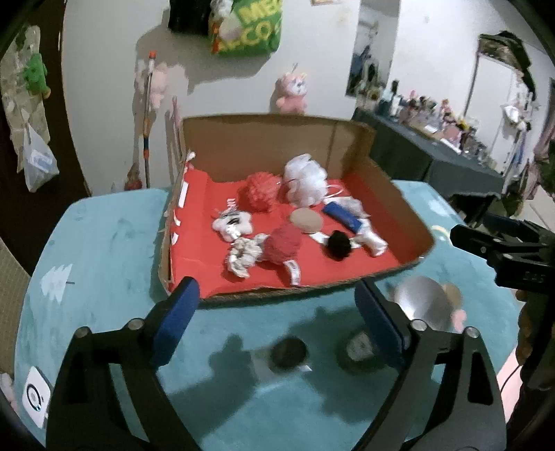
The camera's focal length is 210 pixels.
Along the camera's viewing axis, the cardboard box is 365 mm out.
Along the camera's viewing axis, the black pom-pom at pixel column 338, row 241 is 291 mm out.
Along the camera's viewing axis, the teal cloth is 152 mm out.
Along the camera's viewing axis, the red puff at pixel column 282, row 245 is 265 mm out.
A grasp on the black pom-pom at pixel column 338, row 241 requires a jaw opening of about 37 mm.
